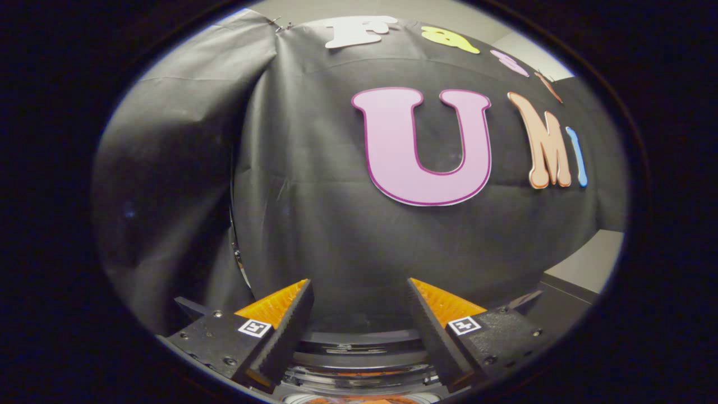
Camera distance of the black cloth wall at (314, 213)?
Roughly 0.347m.

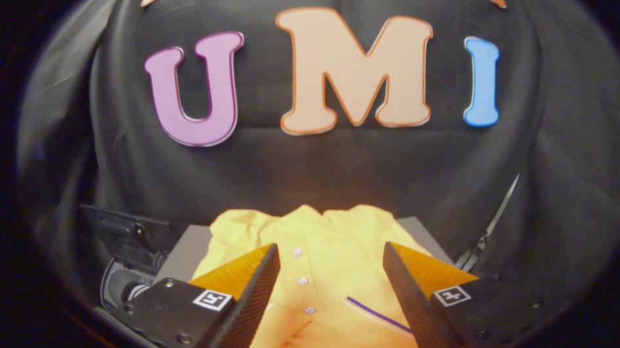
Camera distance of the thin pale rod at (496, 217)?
Roughly 0.632m.

